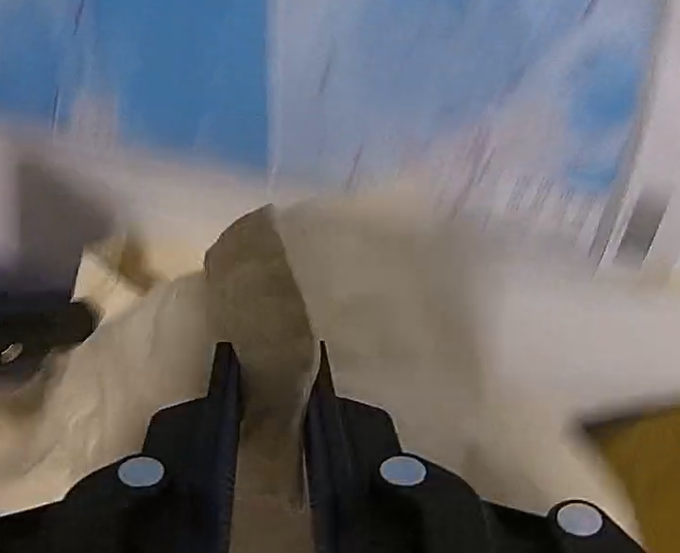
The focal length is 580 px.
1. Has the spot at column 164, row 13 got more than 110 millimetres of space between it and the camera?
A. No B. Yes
B
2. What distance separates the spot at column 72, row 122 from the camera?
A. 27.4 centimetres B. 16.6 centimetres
A
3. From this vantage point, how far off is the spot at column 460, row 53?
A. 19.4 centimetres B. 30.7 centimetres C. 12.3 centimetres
A
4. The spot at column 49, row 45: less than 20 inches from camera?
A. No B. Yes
B
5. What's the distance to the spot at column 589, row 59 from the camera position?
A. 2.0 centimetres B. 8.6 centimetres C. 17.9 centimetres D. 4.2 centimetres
C
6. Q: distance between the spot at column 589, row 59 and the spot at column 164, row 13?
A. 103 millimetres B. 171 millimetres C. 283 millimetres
B
